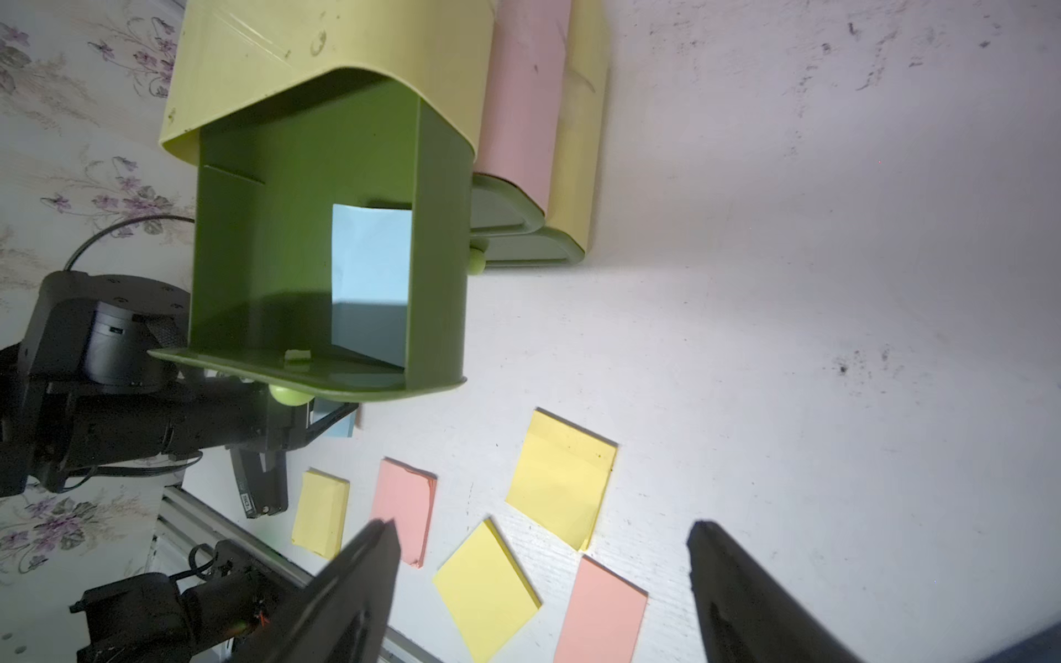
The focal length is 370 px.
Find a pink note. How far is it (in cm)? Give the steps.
Pixel: (605, 609)
Endpoints: (567, 609), (639, 628)
Size in the image = √((639 − 567)² + (628 − 609)²) = 74 px
Real size ≈ 5.2 cm
Distance = focal length × real size ÷ size in the image = 370 × 5.2 ÷ 74 = 26.0 cm
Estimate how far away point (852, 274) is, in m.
0.23
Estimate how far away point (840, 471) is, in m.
0.22
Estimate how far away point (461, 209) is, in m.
0.17
